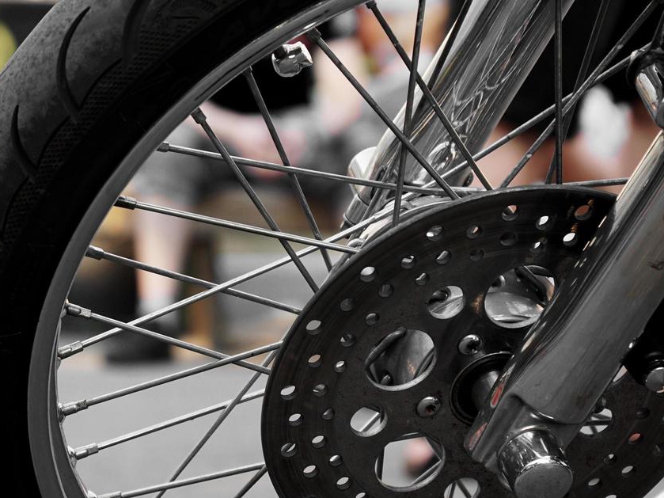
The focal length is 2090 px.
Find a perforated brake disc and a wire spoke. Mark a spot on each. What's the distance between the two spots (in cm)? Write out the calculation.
Perforated brake disc: pixel (431, 385), depth ≈ 127.1 cm
Wire spoke: pixel (216, 288), depth ≈ 128.0 cm
Offset in the image plane ≈ 14.4 cm
Depth offset = 128.0 - 127.1 = 0.9 cm
Total distance = √(offset in the image plane² + depth offset²) = √(14.4² + 0.9²) = 14.4 cm
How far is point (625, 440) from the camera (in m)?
1.291
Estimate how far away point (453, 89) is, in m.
1.366
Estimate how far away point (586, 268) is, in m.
1.231
